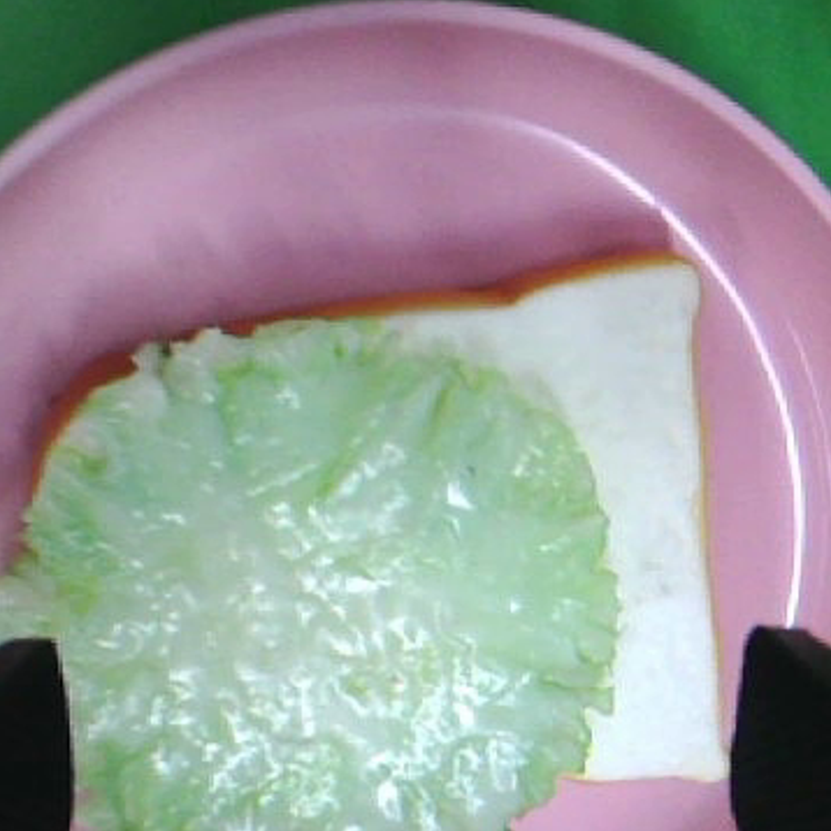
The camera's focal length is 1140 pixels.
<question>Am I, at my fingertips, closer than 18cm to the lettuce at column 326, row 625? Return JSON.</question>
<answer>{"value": true}</answer>
